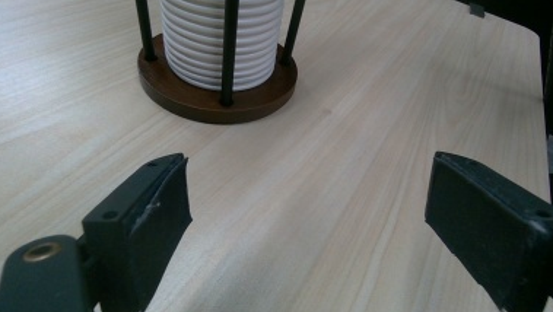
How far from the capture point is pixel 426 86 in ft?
0.898

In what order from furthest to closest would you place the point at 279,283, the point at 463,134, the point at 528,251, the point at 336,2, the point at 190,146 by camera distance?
the point at 336,2
the point at 463,134
the point at 190,146
the point at 279,283
the point at 528,251

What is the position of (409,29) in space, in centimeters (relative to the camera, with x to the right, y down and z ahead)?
(15.3, -14.6, 36.0)

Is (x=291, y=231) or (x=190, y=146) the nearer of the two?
(x=291, y=231)

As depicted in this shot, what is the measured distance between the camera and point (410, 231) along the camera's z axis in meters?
0.164

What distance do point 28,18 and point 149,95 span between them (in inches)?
4.94

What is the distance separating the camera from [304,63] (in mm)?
258

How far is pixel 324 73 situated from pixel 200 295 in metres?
0.190

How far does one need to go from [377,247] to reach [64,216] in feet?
0.464

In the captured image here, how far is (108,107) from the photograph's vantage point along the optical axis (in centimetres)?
18.2

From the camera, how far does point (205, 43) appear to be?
0.171 m

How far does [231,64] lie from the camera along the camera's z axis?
166 millimetres

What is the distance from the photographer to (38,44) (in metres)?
0.208

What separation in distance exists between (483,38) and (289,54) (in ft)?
1.033

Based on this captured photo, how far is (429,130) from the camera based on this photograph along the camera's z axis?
9.05 inches

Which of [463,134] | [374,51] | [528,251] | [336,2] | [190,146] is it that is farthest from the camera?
[336,2]

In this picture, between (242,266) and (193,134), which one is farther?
(193,134)

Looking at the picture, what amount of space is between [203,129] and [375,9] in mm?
305

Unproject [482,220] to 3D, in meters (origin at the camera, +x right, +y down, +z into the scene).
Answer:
(0.048, 0.015, 0.073)

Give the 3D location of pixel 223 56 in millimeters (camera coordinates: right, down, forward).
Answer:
(-27, -52, 163)

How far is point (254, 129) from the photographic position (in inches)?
7.60

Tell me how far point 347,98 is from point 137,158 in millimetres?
152

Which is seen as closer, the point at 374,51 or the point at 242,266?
the point at 242,266
